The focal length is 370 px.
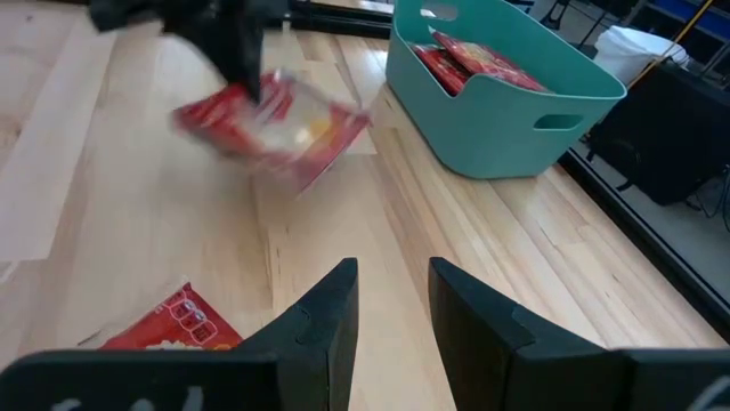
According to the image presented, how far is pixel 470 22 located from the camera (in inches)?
21.16

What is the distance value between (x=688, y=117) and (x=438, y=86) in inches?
80.08

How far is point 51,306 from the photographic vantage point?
22.0 cm

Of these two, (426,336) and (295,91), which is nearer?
(426,336)

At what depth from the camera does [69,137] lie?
31.7 cm

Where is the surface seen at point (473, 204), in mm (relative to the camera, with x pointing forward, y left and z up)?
(383, -115, 3)

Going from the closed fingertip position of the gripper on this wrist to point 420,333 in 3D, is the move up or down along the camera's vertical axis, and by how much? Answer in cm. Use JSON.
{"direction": "down", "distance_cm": 7.2}

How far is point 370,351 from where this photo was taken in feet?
0.81

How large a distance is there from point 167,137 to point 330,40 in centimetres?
33.6

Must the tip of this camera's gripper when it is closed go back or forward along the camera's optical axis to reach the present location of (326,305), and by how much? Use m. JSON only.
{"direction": "back", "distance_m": 0.035}

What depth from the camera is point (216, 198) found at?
30.9 cm

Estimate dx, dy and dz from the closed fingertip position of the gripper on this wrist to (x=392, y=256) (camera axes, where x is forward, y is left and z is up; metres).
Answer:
(0.201, -0.015, -0.022)

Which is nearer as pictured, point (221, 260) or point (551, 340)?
point (551, 340)

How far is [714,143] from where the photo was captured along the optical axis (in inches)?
68.36

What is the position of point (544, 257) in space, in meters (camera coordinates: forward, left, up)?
(0.354, -0.174, -0.047)

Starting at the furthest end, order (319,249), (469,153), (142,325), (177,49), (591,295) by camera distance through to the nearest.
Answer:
(177,49), (469,153), (591,295), (319,249), (142,325)

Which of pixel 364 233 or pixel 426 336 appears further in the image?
pixel 364 233

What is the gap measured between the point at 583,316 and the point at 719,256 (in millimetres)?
2131

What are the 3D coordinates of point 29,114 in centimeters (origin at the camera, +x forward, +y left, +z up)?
(32.5, 29.5, 8.2)

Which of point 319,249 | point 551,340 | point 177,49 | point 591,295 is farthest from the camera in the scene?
point 177,49

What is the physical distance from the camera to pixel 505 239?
358mm

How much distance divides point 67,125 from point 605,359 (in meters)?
0.42

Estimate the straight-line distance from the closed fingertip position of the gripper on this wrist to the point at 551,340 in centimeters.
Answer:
5.3

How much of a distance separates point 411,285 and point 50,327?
0.23 metres

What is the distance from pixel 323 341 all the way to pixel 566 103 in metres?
0.36

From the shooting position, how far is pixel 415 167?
1.324 feet

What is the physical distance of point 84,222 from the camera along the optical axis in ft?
0.87
